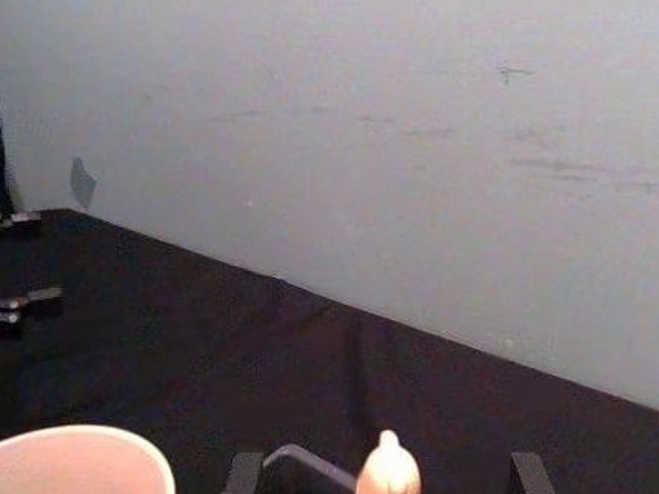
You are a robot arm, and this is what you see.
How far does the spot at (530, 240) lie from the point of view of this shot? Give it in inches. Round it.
17 inches
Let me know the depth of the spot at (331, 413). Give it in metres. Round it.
0.42 metres
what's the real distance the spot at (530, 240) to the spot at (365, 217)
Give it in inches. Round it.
6 inches
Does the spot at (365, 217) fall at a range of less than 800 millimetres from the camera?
yes
